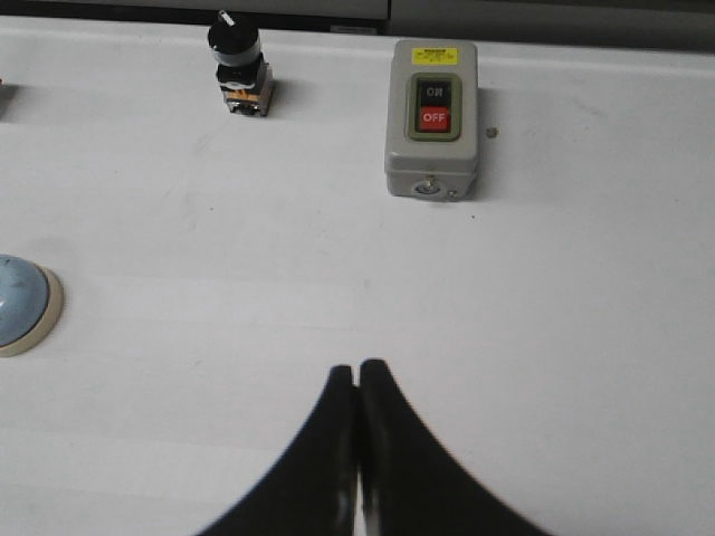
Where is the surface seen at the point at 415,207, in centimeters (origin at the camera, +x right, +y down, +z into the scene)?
(4.3, -3.4, 38.6)

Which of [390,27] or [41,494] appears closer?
[41,494]

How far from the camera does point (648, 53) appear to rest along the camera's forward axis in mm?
441

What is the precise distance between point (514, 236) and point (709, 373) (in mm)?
139

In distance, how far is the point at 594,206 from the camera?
1.252ft

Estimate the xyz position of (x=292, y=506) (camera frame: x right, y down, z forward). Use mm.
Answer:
(-7, 30, 66)

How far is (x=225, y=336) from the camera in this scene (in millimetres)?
348

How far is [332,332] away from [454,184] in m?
0.127

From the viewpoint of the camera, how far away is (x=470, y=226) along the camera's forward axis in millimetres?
378

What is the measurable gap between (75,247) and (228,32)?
0.178m

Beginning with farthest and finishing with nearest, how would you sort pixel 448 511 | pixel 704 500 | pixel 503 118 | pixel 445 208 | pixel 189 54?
pixel 189 54 > pixel 503 118 > pixel 445 208 > pixel 704 500 > pixel 448 511

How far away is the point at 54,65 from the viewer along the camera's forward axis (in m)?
0.451

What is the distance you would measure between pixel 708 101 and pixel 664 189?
95 millimetres

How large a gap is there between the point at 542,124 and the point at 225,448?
1.032 ft

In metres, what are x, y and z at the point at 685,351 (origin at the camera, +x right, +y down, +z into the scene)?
(0.200, 0.058, 0.336)

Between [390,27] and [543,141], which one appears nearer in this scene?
[543,141]

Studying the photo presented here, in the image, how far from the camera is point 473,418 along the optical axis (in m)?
0.322

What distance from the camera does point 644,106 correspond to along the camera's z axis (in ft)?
1.373

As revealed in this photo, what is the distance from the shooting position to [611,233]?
14.64 inches

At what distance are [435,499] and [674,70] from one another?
1.548 feet

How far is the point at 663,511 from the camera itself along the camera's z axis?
0.298 meters

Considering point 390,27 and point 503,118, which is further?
point 390,27

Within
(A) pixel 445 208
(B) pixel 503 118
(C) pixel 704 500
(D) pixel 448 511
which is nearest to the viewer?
(D) pixel 448 511
